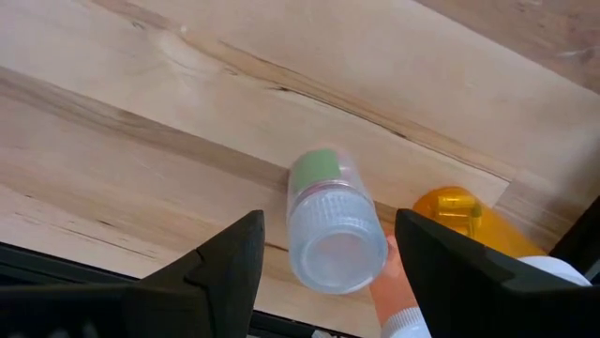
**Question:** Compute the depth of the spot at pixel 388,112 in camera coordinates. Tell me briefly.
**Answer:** It's about 14.1 cm away.

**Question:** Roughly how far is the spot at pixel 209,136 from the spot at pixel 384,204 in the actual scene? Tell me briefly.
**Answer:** My estimate is 9.5 cm.

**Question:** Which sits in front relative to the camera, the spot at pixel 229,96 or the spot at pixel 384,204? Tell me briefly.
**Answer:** Going with the spot at pixel 229,96.

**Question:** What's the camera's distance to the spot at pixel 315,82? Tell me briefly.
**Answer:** About 13.5 cm from the camera.

